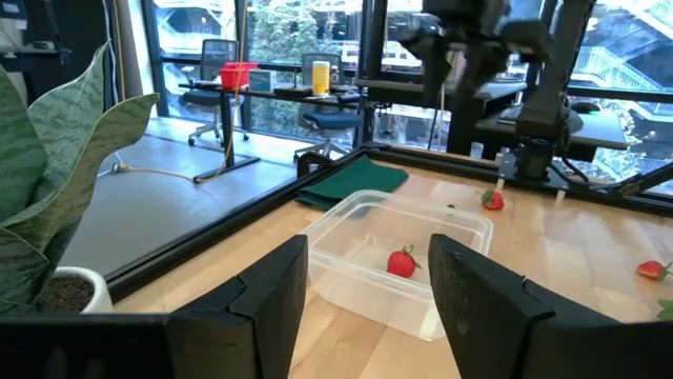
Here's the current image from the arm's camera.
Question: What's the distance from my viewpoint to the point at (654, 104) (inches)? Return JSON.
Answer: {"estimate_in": 99.6}

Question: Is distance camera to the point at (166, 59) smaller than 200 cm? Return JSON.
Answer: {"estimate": false}

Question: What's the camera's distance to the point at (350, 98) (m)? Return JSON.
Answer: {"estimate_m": 1.973}

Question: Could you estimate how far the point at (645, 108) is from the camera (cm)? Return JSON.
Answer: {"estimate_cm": 255.7}

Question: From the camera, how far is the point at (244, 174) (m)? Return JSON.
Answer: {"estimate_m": 2.764}

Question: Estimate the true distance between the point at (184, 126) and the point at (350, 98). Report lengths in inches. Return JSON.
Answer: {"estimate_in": 98.4}

